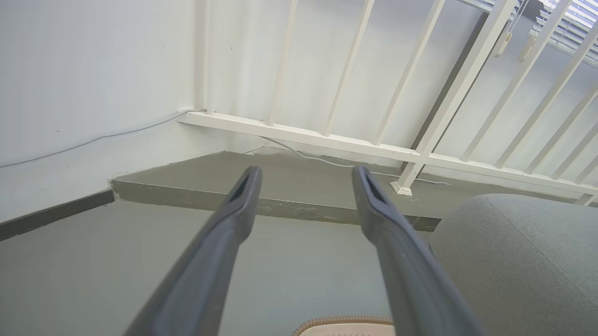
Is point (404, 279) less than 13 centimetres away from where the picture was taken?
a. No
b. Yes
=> b. Yes
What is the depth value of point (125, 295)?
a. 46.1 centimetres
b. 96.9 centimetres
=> a. 46.1 centimetres
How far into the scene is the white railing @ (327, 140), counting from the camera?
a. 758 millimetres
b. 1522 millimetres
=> a. 758 millimetres
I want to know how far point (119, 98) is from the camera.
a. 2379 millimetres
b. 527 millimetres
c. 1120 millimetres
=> b. 527 millimetres
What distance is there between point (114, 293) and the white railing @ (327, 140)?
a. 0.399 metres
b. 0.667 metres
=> b. 0.667 metres
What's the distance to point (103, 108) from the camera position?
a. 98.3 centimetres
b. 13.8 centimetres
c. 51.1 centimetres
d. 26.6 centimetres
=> c. 51.1 centimetres
